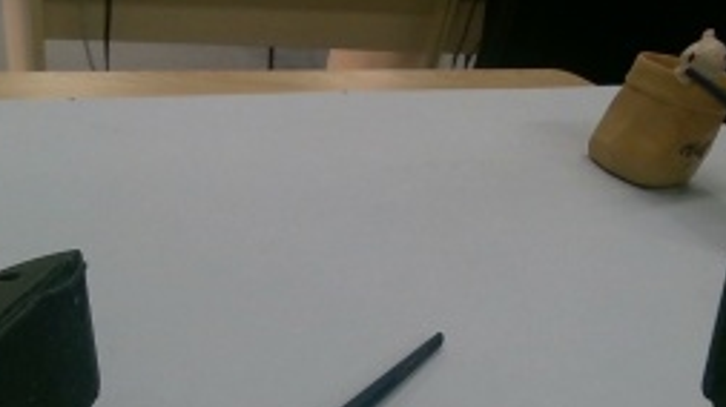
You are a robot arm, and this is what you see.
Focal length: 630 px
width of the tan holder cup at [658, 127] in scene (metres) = 0.073
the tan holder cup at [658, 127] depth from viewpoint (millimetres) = 419
